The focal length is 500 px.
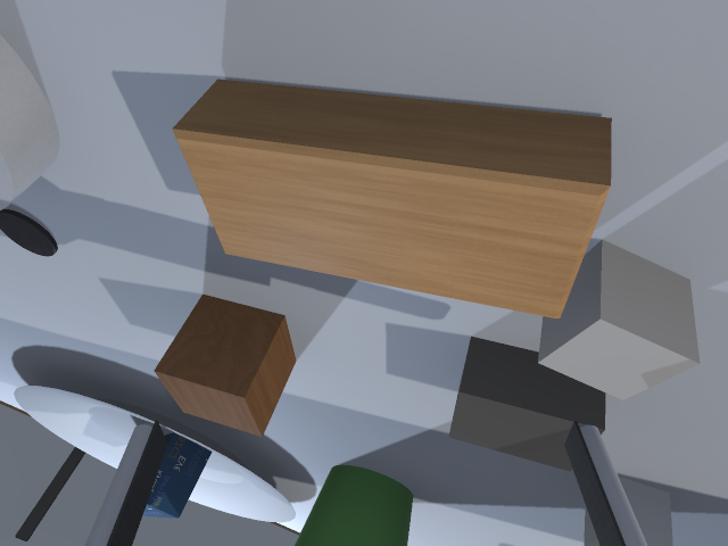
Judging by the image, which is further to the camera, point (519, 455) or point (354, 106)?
point (519, 455)

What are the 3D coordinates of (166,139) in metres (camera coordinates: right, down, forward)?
(-0.052, -0.035, 0.132)

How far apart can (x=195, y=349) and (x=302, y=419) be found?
10.1 centimetres

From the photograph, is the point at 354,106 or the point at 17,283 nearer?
the point at 354,106

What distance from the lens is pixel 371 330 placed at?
0.172 meters

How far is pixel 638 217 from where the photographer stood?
106 mm

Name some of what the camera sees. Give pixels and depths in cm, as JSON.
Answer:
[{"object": "box", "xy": [176, 477], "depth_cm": 32.9}, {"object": "block", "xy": [521, 404], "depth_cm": 14.2}, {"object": "plate", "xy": [114, 436], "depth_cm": 41.0}, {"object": "coin", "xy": [27, 233], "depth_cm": 19.1}, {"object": "cube", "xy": [646, 512], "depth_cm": 19.1}]

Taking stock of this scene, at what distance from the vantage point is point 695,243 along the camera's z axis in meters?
0.106

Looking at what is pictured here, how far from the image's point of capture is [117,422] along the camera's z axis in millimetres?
370

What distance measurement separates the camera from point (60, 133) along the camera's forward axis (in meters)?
0.143

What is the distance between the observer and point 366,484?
282mm

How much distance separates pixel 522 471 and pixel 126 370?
21.6 cm

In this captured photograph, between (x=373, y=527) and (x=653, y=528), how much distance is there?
13.6 cm

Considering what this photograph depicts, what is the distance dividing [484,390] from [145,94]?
11.9cm

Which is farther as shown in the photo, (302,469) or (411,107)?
(302,469)

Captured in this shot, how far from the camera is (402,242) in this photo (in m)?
0.102

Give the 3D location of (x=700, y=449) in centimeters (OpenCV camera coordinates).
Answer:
(11.1, 5.8, 16.6)

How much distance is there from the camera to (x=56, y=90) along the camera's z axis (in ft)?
0.427
